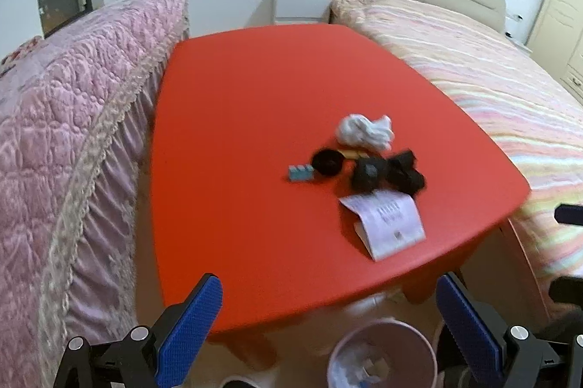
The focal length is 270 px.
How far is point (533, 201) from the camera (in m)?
0.423
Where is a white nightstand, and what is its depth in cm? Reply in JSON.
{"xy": [300, 2], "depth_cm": 127.2}
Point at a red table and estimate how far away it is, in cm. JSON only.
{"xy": [240, 129], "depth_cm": 32.7}
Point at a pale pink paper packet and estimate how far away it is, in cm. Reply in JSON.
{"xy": [387, 224], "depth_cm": 24.5}
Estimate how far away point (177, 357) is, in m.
0.065
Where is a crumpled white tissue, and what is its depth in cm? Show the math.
Pixel: (364, 132)
Opposite edges: (364, 149), (366, 117)
Size in the image = √((366 - 364)² + (149 - 117)²) = 32 px
Physical size ≈ 3.9 cm
Depth = focal length · physical size / size in the image = 270 · 3.9 / 32 = 32.9 cm
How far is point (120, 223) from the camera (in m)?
0.288
